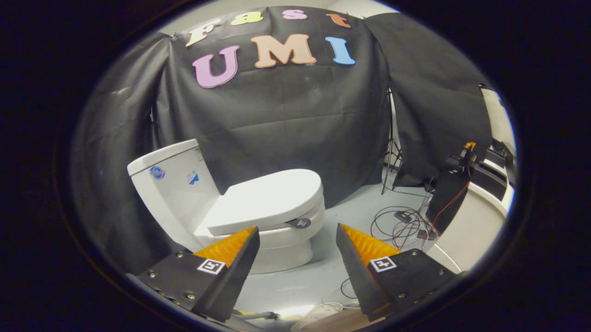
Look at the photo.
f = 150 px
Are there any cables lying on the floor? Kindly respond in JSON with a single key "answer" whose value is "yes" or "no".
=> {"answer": "yes"}
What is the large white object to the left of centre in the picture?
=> A toilet
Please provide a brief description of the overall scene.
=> The wide-angle view shows a white toilet standing on a pale floor in front of black drapes with colourful letters along the top. Two gripper fingers with orange inner parts extend from the bottom of the view. Loose cables lie on the floor to the right.
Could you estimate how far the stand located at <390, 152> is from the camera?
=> 107.5 cm
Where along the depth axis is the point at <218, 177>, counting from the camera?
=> 81.2 cm
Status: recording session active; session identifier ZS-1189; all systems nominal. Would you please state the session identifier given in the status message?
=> The session identifier is ZS-1189.
